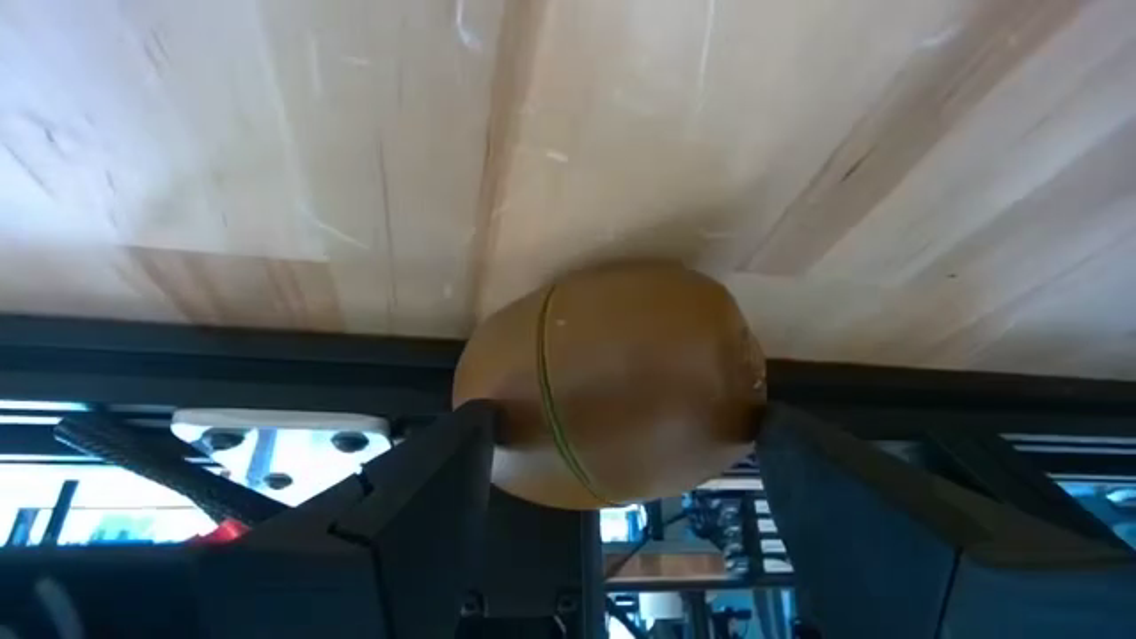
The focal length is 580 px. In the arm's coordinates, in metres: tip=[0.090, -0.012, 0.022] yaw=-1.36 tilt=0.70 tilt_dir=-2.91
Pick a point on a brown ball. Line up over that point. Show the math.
Brown ball: pixel (613, 407)
Spot straight below the gripper: (626, 425)
Gap right in the image ≈ -0.003 m
Gap up in the image ≈ 0.009 m
Image right, in the arm's axes = (cos(yaw), sin(yaw)) = (cos(-1.36), sin(-1.36)) = (0.209, -0.978)
Image up, in the arm's axes = (-sin(yaw), cos(yaw)) = (0.978, 0.209)
Move = gap right · image right + gap up · image up = -0.003 · (0.209, -0.978) + 0.009 · (0.978, 0.209) = (0.008, 0.005) m
New position = tip + move = (0.090, -0.012) + (0.008, 0.005) = (0.098, -0.007) m
Distance to move = √(0.008² + 0.005²) = 0.009 m
Lined up before moving (within 0.02 m)? 0.009 < 0.02, so yes
